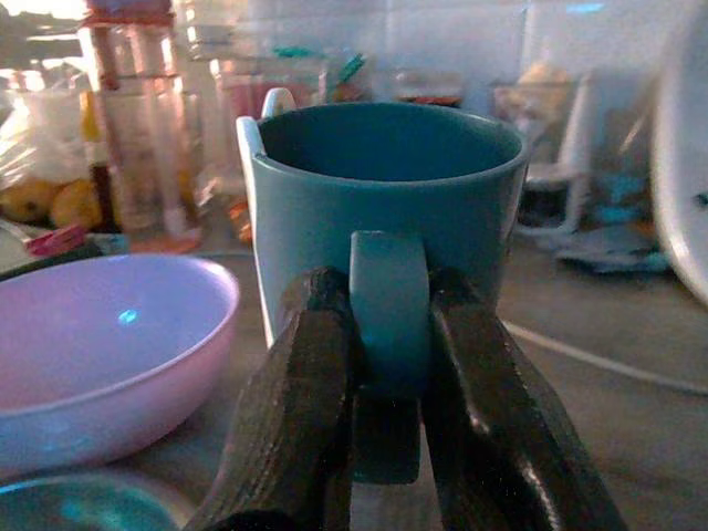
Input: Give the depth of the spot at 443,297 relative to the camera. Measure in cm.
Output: Approximately 7.8 centimeters.
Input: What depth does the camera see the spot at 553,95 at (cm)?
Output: Around 45.7 centimeters.
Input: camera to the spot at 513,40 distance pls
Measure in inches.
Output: 19.8 inches from the camera.
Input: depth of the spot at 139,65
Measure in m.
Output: Depth: 0.390 meters.
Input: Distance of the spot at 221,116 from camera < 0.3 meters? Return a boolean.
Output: false
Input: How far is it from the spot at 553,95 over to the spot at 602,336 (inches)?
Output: It comes to 10.8 inches.
